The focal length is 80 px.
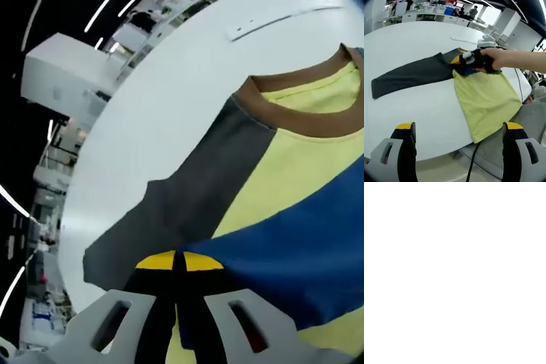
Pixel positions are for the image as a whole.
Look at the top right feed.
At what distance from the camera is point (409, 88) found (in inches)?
8.72

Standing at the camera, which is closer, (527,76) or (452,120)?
(452,120)

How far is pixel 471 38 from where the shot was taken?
0.62 metres

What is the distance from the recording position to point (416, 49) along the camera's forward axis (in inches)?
12.81

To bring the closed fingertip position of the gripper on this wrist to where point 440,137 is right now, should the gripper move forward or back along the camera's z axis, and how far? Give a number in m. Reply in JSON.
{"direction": "forward", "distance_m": 0.055}

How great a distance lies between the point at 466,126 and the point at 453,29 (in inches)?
34.19

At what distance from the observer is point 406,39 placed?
35.8 cm

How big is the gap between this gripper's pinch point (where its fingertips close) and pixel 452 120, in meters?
0.10

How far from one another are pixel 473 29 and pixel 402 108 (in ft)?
4.20

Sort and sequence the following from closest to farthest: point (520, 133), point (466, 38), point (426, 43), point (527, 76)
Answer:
point (520, 133) → point (426, 43) → point (466, 38) → point (527, 76)

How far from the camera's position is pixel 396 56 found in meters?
0.27

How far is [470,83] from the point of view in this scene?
0.30 meters

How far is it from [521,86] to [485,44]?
48.9 cm

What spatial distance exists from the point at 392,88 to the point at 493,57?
1.109 feet

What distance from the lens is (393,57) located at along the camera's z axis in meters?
0.26

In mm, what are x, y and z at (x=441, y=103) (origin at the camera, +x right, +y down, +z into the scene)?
(-38, 36, 232)

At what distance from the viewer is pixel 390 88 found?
197mm

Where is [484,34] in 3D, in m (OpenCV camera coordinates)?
(0.446, -0.872, 0.960)

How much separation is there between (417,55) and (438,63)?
0.354ft

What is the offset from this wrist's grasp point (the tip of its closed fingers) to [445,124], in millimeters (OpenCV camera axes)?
(-28, 44, 77)

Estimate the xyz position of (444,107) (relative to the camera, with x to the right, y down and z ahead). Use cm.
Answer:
(-3.1, 4.6, 22.8)

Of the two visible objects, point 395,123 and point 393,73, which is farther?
point 393,73

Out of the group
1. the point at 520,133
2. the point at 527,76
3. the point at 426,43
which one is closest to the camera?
the point at 520,133

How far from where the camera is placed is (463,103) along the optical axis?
248mm

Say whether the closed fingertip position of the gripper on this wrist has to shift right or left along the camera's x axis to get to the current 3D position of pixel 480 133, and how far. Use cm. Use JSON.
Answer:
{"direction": "right", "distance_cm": 7.3}

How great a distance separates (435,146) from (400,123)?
4.27 inches

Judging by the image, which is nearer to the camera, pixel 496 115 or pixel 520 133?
pixel 520 133
